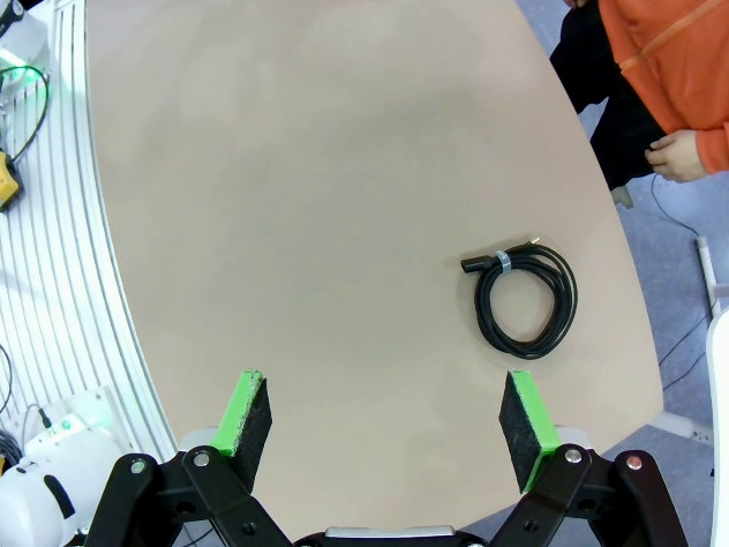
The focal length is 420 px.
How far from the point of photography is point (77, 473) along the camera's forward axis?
0.421 m

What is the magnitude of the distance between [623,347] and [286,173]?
0.464 meters

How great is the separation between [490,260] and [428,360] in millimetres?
128

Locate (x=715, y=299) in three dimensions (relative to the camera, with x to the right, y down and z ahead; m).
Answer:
(1.520, 0.103, 1.369)

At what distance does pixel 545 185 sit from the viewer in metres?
0.472

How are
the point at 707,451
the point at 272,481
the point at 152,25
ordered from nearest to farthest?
the point at 272,481, the point at 152,25, the point at 707,451

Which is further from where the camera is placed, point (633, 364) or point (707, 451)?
point (707, 451)

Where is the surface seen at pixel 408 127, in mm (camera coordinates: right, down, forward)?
(51, -168, 464)

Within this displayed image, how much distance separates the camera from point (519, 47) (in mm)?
487

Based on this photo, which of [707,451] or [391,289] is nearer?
[391,289]

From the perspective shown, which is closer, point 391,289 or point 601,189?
point 391,289

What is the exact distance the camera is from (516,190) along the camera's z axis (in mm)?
468

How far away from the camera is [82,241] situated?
563 millimetres

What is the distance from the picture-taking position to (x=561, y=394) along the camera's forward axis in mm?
453

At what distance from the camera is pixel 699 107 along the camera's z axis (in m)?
0.498

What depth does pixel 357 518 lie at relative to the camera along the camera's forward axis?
0.423 meters

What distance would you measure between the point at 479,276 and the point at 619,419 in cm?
27.9

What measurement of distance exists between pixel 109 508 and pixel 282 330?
1.191ft

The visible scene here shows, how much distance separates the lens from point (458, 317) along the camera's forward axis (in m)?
0.450

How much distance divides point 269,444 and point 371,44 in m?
0.484

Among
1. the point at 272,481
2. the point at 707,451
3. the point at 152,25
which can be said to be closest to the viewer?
the point at 272,481

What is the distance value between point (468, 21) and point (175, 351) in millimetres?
549

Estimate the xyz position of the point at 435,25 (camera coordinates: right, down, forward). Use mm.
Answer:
(92, -323, 480)
